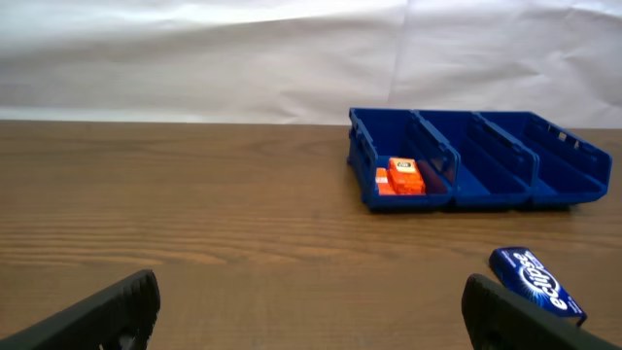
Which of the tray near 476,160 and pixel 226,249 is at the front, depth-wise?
pixel 226,249
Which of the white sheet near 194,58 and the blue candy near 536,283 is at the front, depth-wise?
the blue candy
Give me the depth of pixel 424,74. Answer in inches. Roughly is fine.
about 23 inches
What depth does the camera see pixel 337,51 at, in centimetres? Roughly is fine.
about 54 centimetres
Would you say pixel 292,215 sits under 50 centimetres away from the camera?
yes
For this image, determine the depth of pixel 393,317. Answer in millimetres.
about 271 millimetres
